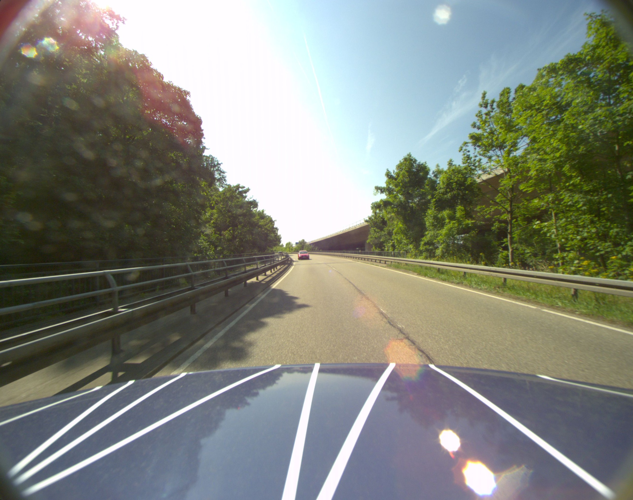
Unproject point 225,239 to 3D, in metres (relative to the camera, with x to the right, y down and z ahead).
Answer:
(-12.41, -1.69, 29.72)

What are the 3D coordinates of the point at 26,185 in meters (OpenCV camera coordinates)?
(-11.58, -2.65, 8.84)

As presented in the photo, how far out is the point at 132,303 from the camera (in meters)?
6.56

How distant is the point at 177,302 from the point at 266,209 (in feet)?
251

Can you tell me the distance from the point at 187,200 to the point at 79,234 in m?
10.3

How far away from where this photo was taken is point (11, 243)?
666cm

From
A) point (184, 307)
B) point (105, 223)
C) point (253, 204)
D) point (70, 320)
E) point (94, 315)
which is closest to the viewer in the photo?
point (184, 307)

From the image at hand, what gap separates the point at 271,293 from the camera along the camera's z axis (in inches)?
345

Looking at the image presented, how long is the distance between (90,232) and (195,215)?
10.7 metres

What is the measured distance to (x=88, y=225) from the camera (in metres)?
10.0

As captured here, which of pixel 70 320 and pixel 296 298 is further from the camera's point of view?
pixel 296 298

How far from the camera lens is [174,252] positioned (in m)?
16.3

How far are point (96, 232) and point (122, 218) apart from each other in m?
2.73

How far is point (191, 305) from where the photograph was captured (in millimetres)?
4674

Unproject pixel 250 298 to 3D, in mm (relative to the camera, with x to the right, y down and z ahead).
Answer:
(-2310, 1569, 7633)

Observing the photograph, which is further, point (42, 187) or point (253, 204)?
point (253, 204)

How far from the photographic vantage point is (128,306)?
6.22 metres

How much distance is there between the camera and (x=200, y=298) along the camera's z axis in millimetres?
5066

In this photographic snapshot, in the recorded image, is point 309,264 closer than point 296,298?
No

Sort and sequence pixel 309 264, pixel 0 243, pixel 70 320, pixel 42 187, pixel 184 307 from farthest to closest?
pixel 309 264 → pixel 42 187 → pixel 0 243 → pixel 70 320 → pixel 184 307

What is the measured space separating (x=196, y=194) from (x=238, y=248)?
1186 cm

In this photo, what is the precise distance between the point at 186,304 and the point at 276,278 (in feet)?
27.0

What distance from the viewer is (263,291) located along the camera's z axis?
8926 millimetres
